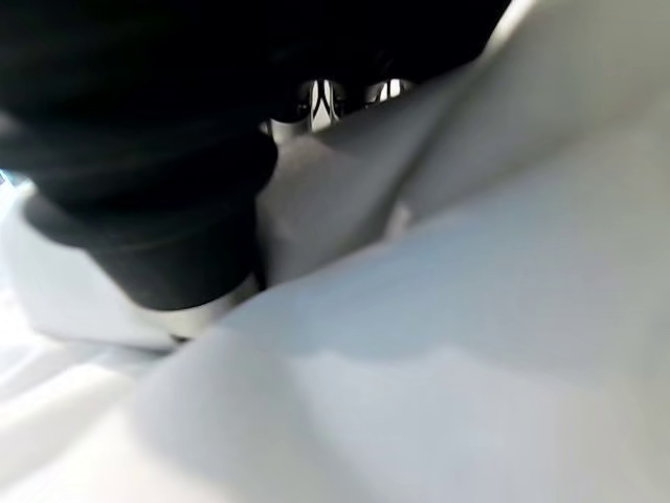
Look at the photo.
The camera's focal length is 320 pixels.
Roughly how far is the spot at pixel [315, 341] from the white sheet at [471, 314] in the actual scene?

about 43 mm

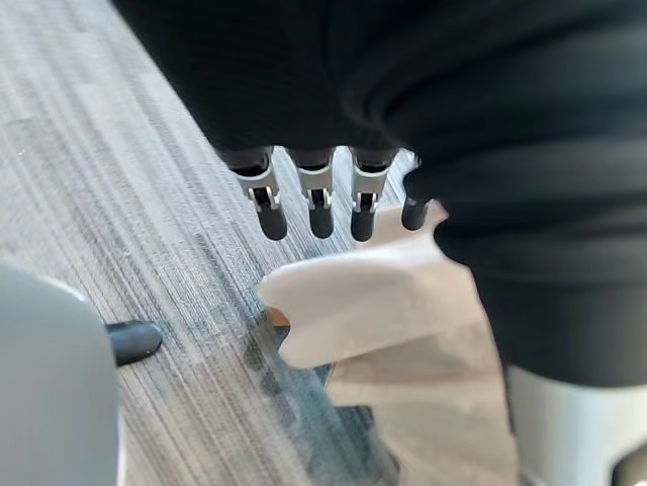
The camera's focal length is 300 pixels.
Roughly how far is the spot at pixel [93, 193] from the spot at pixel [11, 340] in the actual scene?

about 416 mm

